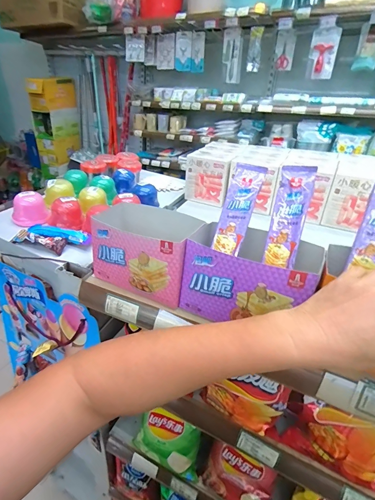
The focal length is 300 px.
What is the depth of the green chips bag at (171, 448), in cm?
66.7
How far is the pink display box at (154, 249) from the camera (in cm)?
48.7
